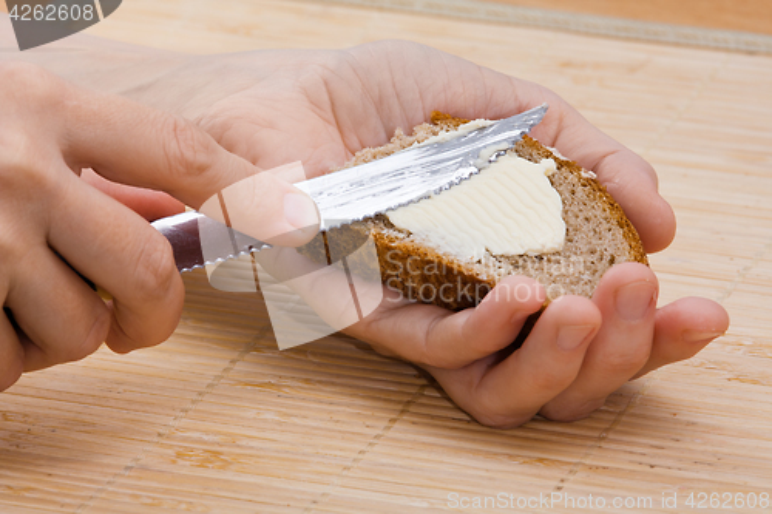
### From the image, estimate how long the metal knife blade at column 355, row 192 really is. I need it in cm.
11.2 cm

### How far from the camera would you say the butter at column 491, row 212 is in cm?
31.8 cm

